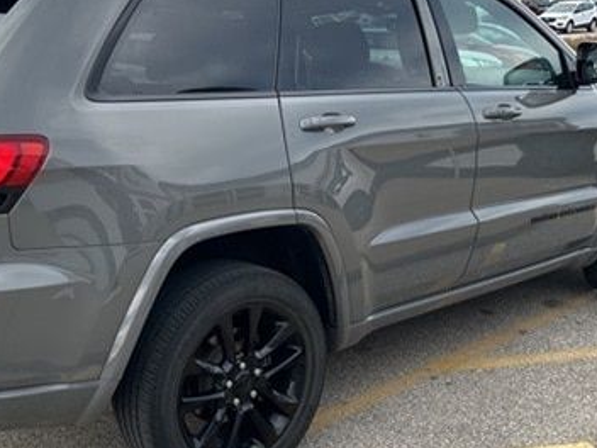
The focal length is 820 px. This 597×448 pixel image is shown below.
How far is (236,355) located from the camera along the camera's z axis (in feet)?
9.30

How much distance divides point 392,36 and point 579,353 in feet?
6.19

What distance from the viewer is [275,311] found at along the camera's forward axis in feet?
9.48

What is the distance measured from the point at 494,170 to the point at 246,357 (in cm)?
152

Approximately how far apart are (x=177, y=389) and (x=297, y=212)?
0.73 meters

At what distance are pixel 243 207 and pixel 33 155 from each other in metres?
0.73

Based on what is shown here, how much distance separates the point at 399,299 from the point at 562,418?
2.75 feet

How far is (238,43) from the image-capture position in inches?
112

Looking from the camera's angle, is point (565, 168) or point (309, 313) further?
point (565, 168)

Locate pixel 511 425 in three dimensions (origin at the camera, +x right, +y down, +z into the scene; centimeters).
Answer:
(87, 83, 343)

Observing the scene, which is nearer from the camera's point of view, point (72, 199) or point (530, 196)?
point (72, 199)

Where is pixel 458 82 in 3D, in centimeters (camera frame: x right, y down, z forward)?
(68, -60, 360)

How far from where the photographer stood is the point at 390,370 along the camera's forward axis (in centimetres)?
397

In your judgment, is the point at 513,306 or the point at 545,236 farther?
the point at 513,306

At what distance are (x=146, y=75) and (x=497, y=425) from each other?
6.64 feet

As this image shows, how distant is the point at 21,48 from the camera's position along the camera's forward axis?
2.35 m

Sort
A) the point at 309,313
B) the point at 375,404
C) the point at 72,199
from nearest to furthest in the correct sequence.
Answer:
the point at 72,199 < the point at 309,313 < the point at 375,404

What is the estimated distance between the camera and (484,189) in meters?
3.69

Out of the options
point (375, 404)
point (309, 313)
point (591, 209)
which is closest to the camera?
point (309, 313)

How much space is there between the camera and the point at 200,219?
2579 millimetres

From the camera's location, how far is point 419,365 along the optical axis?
4.03 m

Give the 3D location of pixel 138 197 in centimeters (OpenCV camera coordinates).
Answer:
(-48, -8, 243)

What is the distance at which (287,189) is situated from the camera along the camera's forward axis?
111 inches
